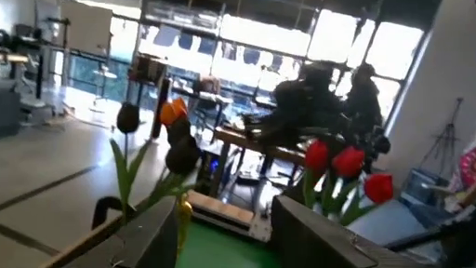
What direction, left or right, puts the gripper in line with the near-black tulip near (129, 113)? left
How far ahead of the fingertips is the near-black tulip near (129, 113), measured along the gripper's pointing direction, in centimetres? 33.1 centimetres
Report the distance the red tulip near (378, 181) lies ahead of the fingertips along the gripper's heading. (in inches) 11.4 inches
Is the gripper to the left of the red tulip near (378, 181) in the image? yes
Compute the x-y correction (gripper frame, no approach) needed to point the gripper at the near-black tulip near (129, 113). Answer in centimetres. left: 10.9 centimetres and down: 3.2 centimetres
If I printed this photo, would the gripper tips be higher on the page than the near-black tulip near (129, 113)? no
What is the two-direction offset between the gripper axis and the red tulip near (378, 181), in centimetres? right: 24.4 centimetres and down: 12.0 centimetres
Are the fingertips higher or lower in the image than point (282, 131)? lower
